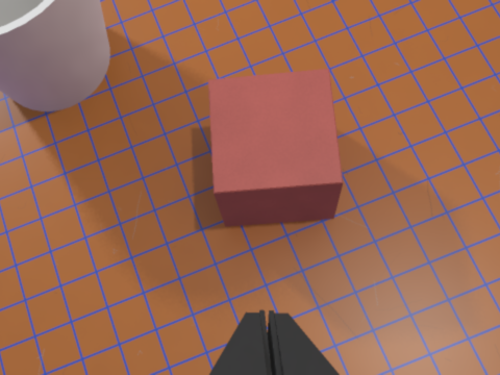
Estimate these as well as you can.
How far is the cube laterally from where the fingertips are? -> 11 mm right
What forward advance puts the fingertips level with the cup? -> approximately 136 mm
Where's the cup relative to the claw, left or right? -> left
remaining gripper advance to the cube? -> approximately 120 mm
